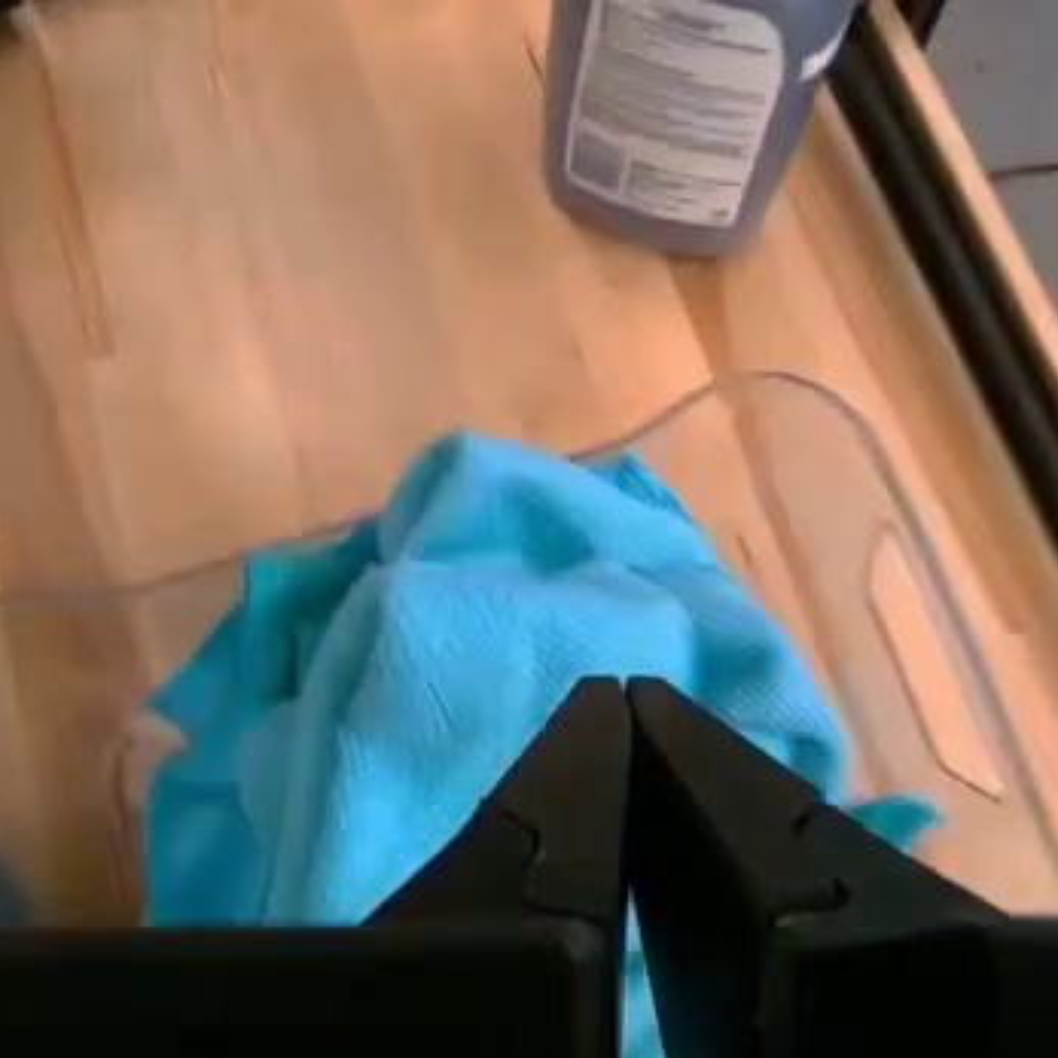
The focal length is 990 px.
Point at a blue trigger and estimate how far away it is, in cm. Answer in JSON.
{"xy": [690, 111], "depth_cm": 31.4}
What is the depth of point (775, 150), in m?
0.333
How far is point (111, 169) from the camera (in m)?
0.390
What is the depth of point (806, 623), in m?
0.349
